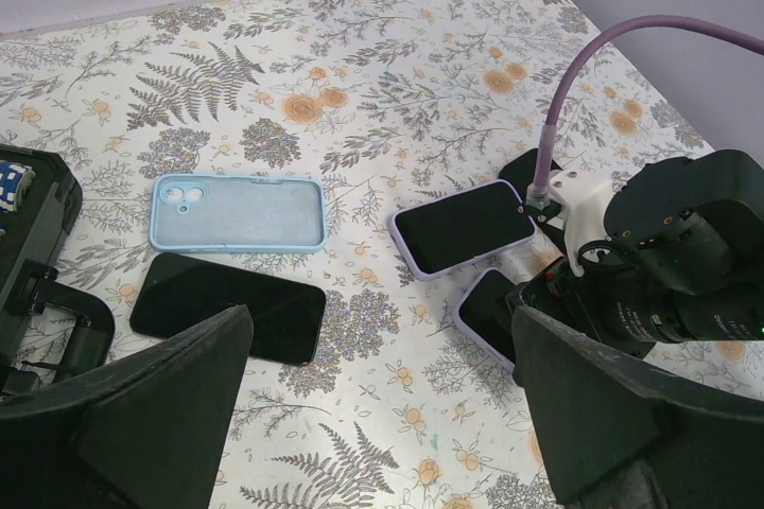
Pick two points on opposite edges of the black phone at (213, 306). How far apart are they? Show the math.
Actual size ~ 14.7 cm
Edge pixels: (141, 290), (320, 331)
Apparent size = sqrt((320 - 141)**2 + (331 - 290)**2) = 184 px
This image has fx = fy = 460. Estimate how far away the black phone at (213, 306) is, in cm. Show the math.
Depth = focal length * actual size / apparent size = 460 * 14.7 / 184 = 36.8 cm
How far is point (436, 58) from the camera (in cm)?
57.6
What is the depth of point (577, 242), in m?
0.325
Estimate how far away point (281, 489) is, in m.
0.335
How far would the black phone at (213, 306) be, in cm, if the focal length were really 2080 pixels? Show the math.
Depth = focal length * actual size / apparent size = 2080 * 14.7 / 184 = 166.2 cm
